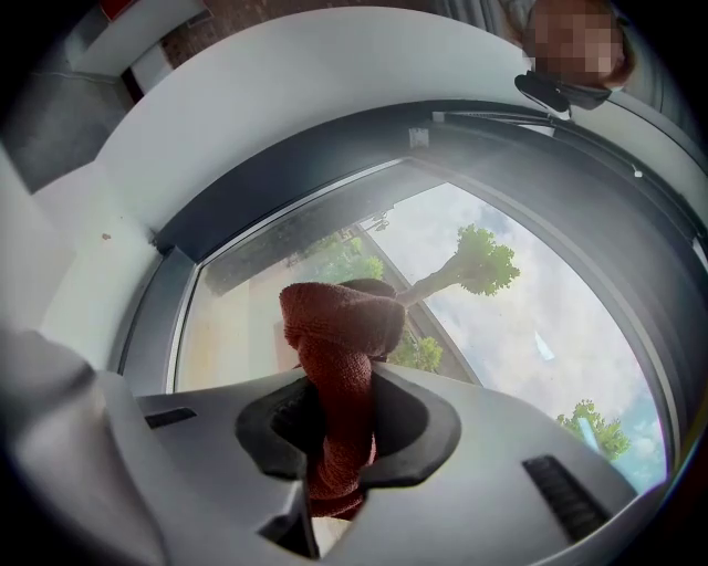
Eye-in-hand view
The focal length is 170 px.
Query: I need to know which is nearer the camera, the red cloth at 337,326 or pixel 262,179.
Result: the red cloth at 337,326
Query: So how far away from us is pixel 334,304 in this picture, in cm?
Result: 8.3 centimeters
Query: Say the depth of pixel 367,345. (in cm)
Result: 8.3 centimeters
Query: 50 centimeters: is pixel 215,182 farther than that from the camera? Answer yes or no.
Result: no
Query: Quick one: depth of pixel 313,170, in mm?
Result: 296 millimeters
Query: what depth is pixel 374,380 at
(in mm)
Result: 81 millimeters
